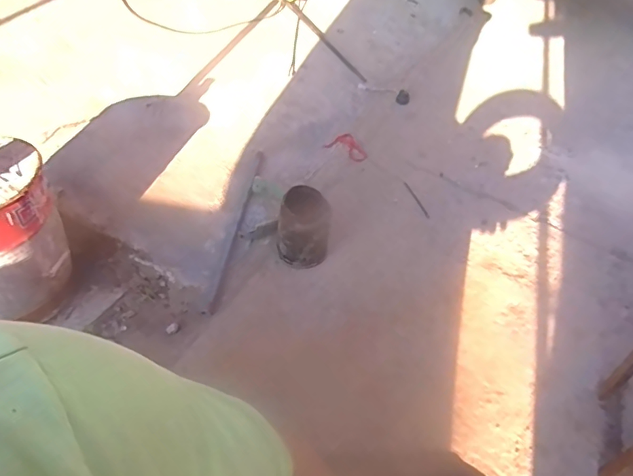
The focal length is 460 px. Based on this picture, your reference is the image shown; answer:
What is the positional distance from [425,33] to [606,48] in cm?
85.3

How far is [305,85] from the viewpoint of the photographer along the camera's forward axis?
5.576ft

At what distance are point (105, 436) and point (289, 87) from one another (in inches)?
63.66

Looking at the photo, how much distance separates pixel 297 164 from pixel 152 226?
506 mm

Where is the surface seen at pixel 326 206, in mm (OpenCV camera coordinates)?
(24, -77, 1113)

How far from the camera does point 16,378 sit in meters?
0.153

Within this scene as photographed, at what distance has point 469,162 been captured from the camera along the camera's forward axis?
1.534m

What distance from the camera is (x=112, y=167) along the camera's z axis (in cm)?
125.7

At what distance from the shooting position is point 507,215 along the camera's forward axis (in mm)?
1359

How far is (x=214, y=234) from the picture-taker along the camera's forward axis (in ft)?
4.019

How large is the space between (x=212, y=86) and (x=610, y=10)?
206.6 centimetres

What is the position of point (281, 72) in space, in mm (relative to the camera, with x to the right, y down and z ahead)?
(-131, -616, 1694)

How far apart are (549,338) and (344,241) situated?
0.546 metres

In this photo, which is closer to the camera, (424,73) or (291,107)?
(291,107)

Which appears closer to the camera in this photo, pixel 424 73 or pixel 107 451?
pixel 107 451

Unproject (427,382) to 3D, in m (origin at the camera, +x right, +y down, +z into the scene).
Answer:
(0.231, 0.301, 0.971)

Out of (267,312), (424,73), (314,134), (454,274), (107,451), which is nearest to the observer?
(107,451)

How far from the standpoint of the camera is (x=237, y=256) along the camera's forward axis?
120.4 centimetres

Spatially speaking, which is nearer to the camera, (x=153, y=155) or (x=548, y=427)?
(x=548, y=427)

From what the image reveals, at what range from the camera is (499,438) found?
90.8 centimetres

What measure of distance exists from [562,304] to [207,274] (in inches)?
34.71

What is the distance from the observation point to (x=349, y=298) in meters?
1.132

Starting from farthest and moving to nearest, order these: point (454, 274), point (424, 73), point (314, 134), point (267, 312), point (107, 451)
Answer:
point (424, 73), point (314, 134), point (454, 274), point (267, 312), point (107, 451)
